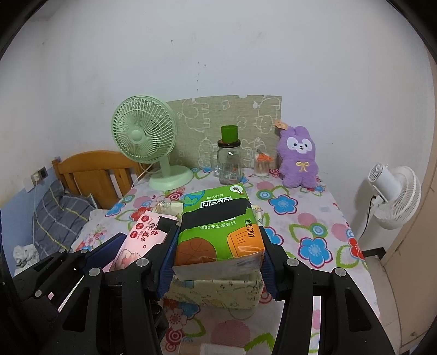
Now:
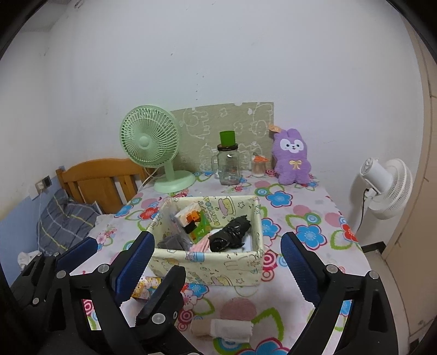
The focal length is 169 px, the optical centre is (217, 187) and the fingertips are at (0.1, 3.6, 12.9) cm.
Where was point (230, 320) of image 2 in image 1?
[221, 345]
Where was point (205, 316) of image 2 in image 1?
[195, 338]
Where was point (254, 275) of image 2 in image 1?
[251, 301]
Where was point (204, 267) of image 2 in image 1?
[194, 291]
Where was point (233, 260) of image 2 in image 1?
[227, 290]
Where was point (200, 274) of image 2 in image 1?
[190, 296]
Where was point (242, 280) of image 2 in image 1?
[238, 303]
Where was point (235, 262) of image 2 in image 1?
[229, 291]
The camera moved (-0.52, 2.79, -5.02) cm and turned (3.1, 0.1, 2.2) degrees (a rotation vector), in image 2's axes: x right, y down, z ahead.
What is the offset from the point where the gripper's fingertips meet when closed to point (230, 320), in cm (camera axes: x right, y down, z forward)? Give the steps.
Match in image 1: (221, 345)
Lens distortion: too large to triangulate
Depth ≈ 19.3 cm
Right of the camera ≈ 2.0 cm
Down from the camera ≈ 19.9 cm
From the fingertips = (right, down, depth) - fingertips = (2.0, 19.9, 19.3) - (0.1, 3.6, 12.9) = (1.9, 16.3, 6.4) cm
Between the fingers? no
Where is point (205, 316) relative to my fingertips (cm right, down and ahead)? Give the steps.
Match in image 1: (195, 338)
Lens distortion: too large to triangulate
Depth ≈ 21.0 cm
Right of the camera ≈ -1.9 cm
Down from the camera ≈ 20.6 cm
From the fingertips = (right, down, depth) - fingertips = (-1.9, 20.6, 21.0) - (0.1, 3.6, 12.9) = (-2.0, 17.0, 8.1) cm
Between the fingers? no
